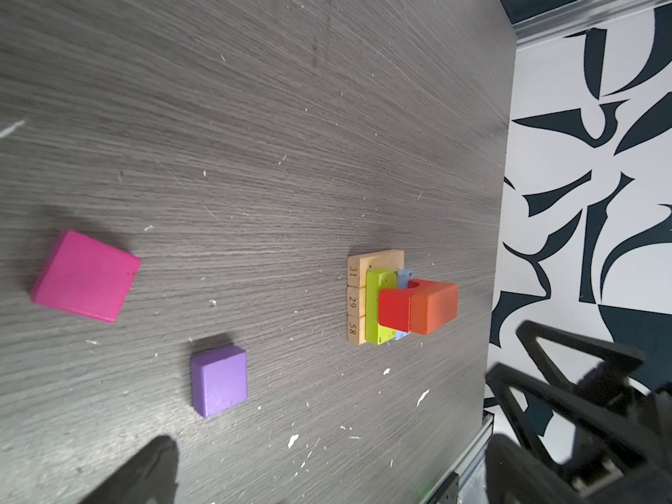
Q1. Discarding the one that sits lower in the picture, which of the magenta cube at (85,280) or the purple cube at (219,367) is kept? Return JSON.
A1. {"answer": "the magenta cube"}

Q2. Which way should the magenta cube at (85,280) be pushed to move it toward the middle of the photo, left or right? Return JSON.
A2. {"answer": "right"}

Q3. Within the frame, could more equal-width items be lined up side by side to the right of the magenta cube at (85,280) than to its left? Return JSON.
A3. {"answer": "yes"}

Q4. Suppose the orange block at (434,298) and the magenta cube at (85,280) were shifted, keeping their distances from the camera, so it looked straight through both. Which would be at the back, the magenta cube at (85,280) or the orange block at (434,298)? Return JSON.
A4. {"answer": "the orange block"}

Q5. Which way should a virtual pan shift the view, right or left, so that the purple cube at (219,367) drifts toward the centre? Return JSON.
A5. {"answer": "left"}

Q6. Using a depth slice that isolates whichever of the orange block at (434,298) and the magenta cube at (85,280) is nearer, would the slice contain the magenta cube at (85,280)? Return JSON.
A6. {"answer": "yes"}

